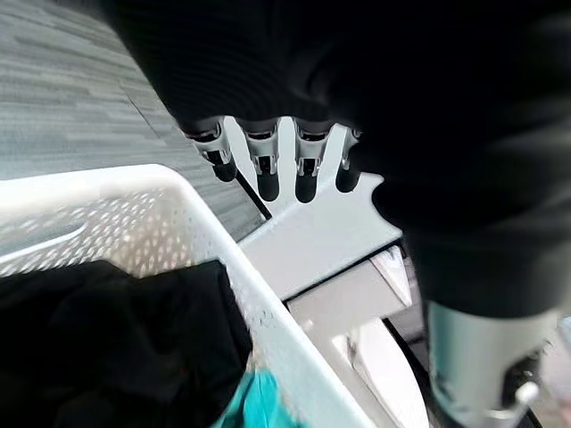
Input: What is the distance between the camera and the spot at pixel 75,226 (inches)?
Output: 6.9 in from the camera.
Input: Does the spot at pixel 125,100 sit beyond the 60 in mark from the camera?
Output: no
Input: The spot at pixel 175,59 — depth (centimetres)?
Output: It's about 6.7 cm away.
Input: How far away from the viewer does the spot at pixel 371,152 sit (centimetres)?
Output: Somewhere near 6.1 cm.
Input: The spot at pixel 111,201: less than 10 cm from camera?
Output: no
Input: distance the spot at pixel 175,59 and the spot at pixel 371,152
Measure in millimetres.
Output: They're about 52 mm apart.
